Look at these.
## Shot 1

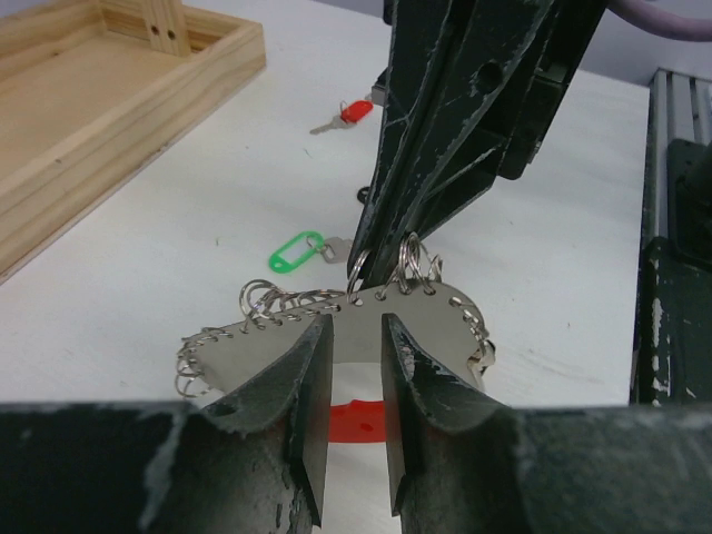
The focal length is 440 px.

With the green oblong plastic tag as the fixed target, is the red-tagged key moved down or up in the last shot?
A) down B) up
A
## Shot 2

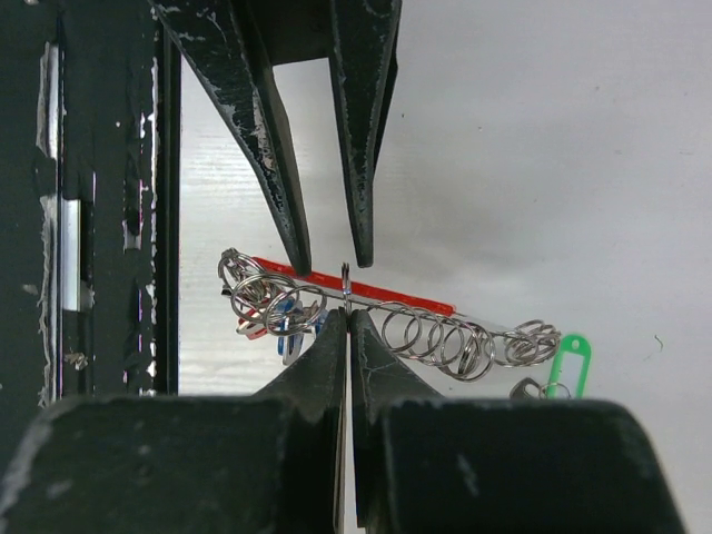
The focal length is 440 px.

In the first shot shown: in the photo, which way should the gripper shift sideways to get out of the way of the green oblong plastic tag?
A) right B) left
A
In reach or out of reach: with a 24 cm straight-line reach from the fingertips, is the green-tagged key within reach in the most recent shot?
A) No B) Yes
B
